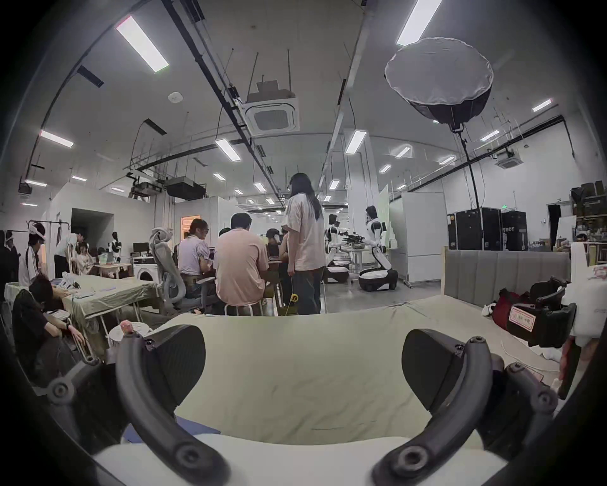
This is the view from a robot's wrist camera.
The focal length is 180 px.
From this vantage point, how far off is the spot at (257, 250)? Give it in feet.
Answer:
4.8 feet
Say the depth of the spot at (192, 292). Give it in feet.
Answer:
5.0 feet
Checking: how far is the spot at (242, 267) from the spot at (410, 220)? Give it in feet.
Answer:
9.8 feet
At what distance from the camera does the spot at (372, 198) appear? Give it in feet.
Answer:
18.8 feet
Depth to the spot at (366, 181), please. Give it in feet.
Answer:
18.9 feet
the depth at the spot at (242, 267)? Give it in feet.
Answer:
4.5 feet
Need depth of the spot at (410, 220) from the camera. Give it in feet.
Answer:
9.7 feet
